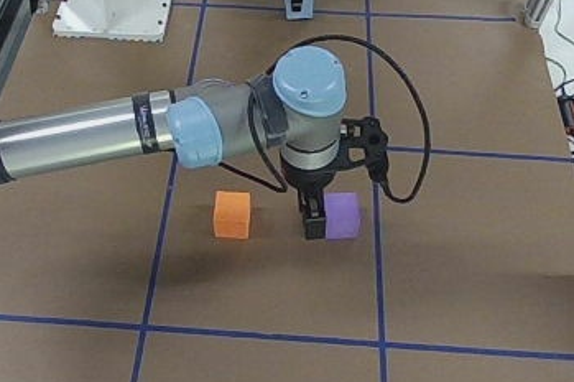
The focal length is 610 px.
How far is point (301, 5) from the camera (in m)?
1.405
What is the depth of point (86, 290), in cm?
105.4
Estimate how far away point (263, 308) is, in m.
1.035
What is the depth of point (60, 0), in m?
1.458
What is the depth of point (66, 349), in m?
0.996
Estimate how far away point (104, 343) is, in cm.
100.2
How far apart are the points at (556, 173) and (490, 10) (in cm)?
47.1
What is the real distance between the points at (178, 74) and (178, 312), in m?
0.544
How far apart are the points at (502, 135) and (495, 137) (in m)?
0.017
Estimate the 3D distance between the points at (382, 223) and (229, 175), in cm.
30.7
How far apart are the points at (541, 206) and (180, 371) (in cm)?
72.9
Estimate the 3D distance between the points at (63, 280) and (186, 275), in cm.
21.4
